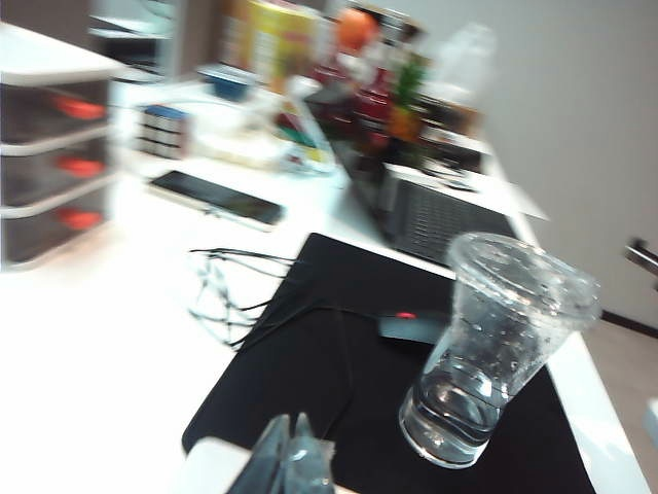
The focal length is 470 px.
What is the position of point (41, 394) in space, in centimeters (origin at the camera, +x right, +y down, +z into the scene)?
(-18.2, 9.0, 28.7)

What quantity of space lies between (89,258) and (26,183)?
0.290 ft

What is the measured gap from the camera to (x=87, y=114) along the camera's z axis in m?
0.378

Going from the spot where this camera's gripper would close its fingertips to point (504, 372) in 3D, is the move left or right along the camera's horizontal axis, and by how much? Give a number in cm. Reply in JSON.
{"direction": "right", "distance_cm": 10.9}

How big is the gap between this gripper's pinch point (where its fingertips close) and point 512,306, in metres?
0.188

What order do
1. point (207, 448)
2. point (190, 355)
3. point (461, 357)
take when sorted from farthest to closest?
point (190, 355) > point (461, 357) > point (207, 448)

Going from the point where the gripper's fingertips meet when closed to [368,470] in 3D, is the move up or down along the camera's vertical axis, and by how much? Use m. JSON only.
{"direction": "down", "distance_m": 0.103}

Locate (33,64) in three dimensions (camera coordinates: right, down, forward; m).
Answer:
(-0.219, -0.132, 0.336)

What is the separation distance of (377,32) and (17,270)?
0.717 meters

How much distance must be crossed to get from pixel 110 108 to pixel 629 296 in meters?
2.100

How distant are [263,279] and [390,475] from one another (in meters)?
0.232

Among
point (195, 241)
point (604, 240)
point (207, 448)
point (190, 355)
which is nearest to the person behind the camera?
point (207, 448)

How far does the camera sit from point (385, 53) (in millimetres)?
853

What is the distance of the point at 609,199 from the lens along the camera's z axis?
178.2 centimetres

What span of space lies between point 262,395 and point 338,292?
170mm

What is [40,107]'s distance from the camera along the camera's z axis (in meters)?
0.339

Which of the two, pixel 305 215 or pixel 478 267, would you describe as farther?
pixel 305 215

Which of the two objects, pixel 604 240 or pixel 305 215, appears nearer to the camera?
pixel 305 215

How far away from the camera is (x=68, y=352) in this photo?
0.321 meters

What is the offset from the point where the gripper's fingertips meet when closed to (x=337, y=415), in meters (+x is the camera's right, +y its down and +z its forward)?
(0.009, 0.080, 0.236)

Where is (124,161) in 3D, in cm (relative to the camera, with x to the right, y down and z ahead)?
(-28.3, -11.6, 62.4)

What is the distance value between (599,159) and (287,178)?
1.448 meters

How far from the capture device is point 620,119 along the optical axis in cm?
165.1

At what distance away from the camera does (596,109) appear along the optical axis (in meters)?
1.652

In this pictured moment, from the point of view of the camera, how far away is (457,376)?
0.975ft

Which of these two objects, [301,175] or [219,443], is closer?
[219,443]

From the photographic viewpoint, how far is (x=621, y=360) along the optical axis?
1.757 meters
